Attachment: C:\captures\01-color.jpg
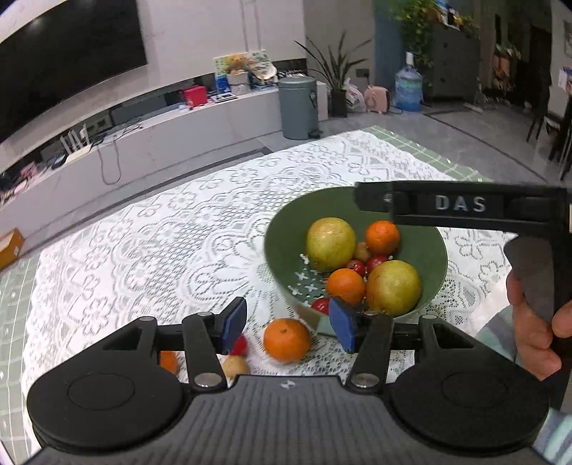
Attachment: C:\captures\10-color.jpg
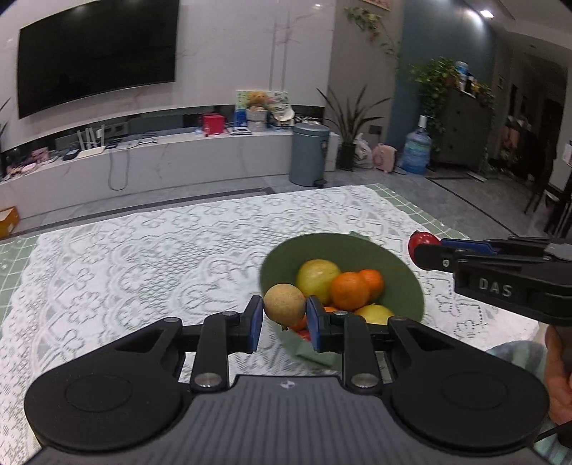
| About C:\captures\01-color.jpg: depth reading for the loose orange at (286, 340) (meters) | 0.245 |
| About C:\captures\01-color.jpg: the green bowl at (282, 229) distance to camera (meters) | 0.316 |
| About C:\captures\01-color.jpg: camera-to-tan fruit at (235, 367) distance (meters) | 0.238 |
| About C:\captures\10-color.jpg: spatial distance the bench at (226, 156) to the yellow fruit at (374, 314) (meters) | 1.634 |
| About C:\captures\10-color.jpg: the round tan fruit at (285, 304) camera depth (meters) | 0.144 |
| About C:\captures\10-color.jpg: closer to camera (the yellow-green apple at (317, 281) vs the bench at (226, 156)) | yellow-green apple |
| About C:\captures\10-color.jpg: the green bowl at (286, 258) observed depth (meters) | 0.353 |
